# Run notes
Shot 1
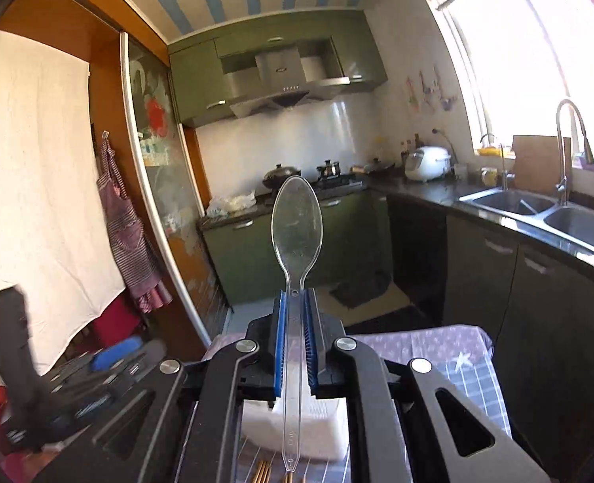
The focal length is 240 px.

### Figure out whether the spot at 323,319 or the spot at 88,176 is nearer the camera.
the spot at 323,319

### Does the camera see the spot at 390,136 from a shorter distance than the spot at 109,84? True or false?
false

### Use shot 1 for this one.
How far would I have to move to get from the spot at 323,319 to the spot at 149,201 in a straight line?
48.1 in

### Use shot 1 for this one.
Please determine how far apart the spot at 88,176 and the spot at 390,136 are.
91.6 in

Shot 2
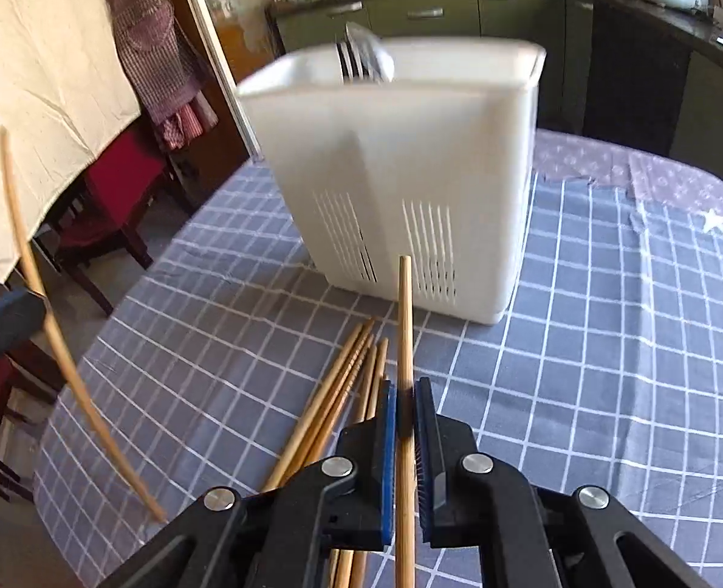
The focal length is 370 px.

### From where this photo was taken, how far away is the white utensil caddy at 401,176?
6.2 in

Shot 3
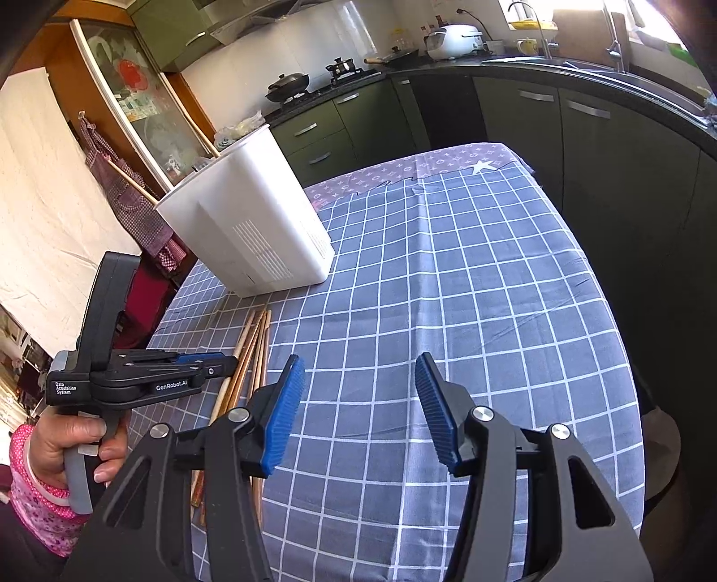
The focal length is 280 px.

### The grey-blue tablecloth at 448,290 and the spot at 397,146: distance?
69.7 in

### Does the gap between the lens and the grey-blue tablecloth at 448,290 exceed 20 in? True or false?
false

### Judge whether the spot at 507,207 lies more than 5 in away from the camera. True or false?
true

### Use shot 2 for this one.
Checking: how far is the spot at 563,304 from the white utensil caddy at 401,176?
5.6 in

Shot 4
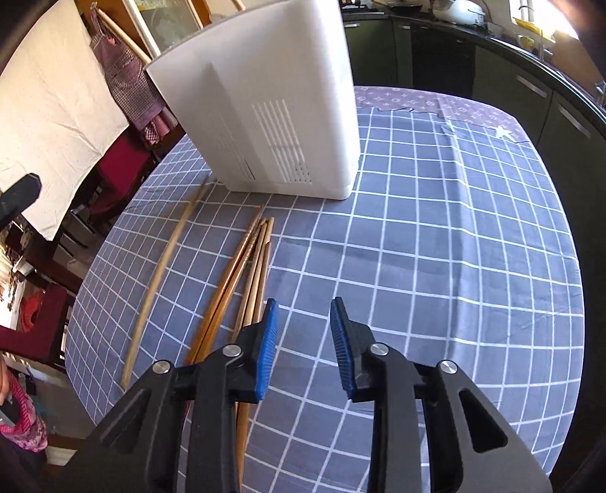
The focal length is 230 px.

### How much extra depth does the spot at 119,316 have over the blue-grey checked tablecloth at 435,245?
1.6 in

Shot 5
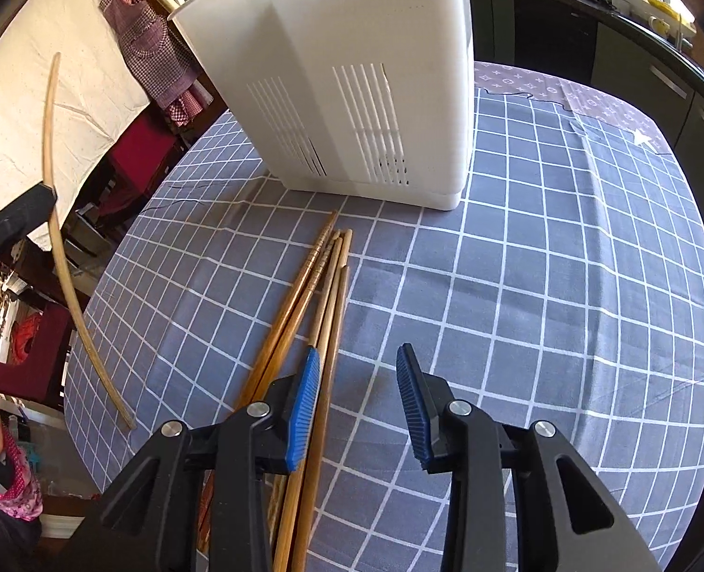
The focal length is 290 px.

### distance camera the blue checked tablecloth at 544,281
5.1 in

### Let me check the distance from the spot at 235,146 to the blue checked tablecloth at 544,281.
12.2 in

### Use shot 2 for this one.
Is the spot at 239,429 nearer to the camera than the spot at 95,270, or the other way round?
the spot at 239,429

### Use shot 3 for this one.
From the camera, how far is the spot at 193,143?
53.6 in

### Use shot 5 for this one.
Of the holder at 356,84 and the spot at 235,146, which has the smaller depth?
the holder at 356,84

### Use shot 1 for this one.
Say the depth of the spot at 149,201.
41.0 in

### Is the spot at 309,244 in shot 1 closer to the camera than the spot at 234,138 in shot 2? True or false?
true

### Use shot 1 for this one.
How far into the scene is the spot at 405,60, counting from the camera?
53.6 in

